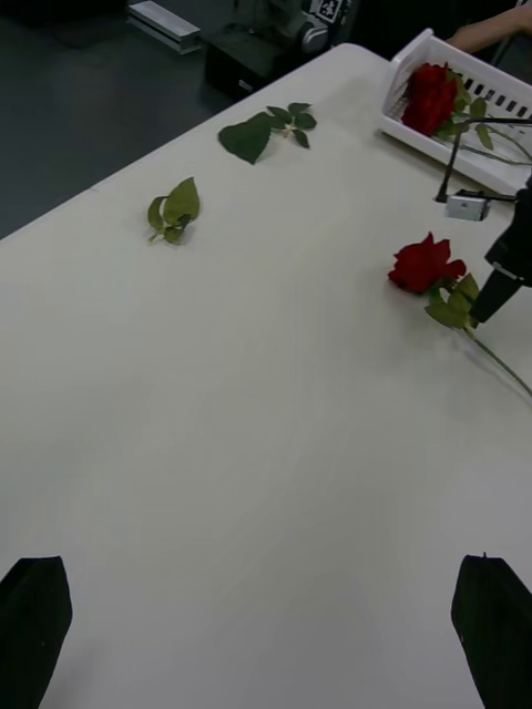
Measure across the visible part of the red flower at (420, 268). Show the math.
Actual span ≈ 7.7 cm
Endpoints: (394, 283), (449, 252)
Span in the image = sqrt((449 - 394)^2 + (283 - 252)^2) = 63 px
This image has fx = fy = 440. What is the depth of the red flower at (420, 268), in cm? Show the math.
Depth = focal length * actual span / span in the image = 440 * 7.7 / 63 = 53.8 cm
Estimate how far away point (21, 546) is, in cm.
32.3
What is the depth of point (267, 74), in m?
2.078
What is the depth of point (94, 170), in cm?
168.9
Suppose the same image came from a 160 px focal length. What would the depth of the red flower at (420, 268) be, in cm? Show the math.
Depth = focal length * actual span / span in the image = 160 * 7.7 / 63 = 19.6 cm
